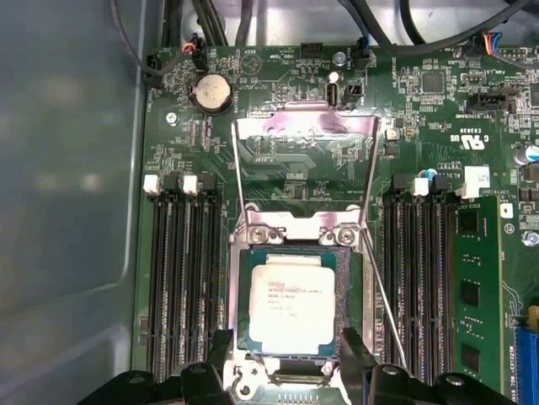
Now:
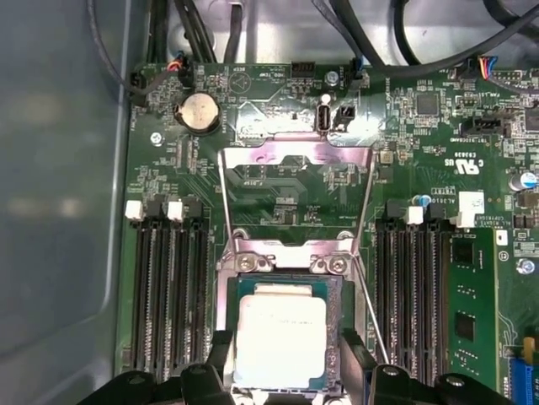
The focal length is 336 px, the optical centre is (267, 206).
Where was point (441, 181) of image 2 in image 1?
[447, 157]
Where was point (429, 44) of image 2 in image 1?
[435, 24]
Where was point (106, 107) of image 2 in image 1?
[124, 88]
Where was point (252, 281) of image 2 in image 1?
[263, 252]
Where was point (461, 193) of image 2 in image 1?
[466, 168]
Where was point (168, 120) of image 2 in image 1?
[182, 101]
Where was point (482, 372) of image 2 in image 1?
[487, 337]
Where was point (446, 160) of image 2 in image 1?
[452, 136]
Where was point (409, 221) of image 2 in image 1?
[415, 192]
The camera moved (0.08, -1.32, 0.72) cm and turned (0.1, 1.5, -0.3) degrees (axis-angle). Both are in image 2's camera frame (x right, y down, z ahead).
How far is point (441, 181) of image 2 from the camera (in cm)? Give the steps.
In image 1: (447, 157)
Lens distortion: small
Corrected for the turn = (447, 157) rotated by (-0.1, -1.5, 0.3) degrees = (436, 159)
Parallax in y = 159 - 181 = -22 px
Pixels from centre = 159 - 206 = -47 px
Depth = (focal length · move down - pixels from centre · move ahead) / parallax = (336 · (-1.32) - (-47) · 0.72) / (-22) = (-443.52 - (-33.84)) / (-22) = -409.68 / (-22) = 18.6 cm
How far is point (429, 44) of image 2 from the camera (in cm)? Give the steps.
In image 1: (435, 24)
Lens distortion: small
Corrected for the turn = (435, 24) rotated by (-0.1, -1.5, 0.3) degrees = (425, 28)
Parallax in y = 28 - 44 = -16 px
Pixels from centre = 28 - 206 = -178 px
Depth = (focal length · move down - pixels from centre · move ahead) / parallax = (336 · (-1.32) - (-178) · 0.72) / (-16) = (-443.52 - (-128.16)) / (-16) = -315.36 / (-16) = 19.7 cm
